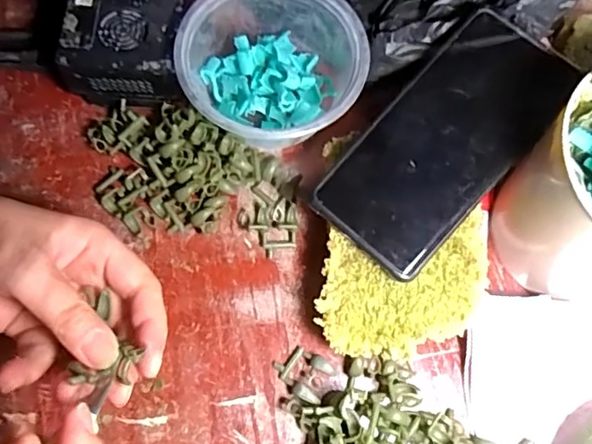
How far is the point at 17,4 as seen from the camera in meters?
0.39

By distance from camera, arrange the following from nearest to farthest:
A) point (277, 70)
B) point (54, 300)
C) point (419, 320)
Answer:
point (54, 300) → point (419, 320) → point (277, 70)

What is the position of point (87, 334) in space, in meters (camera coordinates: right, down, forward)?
(-0.098, 0.053, 0.247)

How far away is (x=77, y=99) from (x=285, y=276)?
0.19 m

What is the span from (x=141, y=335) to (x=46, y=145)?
0.572 ft

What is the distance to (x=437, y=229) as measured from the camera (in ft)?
0.98

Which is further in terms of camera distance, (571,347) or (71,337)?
(571,347)

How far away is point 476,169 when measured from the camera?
30.1 cm

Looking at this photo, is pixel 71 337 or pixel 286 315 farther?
pixel 286 315

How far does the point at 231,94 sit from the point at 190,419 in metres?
0.20

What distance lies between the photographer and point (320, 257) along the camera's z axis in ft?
1.13

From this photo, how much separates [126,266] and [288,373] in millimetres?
117

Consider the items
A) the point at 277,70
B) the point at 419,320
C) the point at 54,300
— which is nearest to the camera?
the point at 54,300

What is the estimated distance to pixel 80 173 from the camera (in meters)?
0.35

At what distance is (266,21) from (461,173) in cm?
17.4

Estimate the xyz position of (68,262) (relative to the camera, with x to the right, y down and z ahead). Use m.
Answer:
(-0.118, 0.021, 0.272)

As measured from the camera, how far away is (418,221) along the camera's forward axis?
30.0 cm

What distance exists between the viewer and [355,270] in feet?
1.01

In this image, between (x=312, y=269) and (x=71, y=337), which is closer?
(x=71, y=337)

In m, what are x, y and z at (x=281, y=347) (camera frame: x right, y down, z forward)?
(-0.009, 0.077, 0.328)

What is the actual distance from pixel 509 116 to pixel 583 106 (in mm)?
47

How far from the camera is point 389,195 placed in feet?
1.00

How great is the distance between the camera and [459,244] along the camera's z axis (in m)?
0.31
